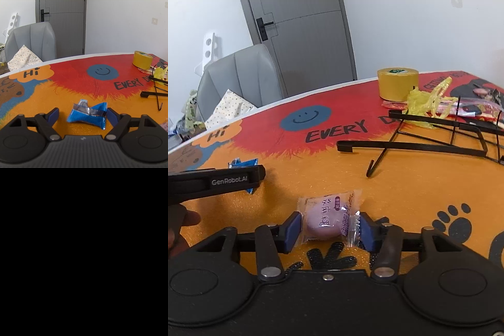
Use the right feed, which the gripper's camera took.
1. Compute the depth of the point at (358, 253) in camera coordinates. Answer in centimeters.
about 15.0 centimeters
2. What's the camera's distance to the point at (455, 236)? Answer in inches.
about 5.5 inches
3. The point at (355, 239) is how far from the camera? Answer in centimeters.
about 14.3 centimeters
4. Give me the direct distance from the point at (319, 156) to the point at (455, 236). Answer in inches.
about 7.4 inches
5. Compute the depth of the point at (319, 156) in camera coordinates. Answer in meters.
about 0.254 meters
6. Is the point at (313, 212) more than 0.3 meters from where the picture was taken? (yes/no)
no
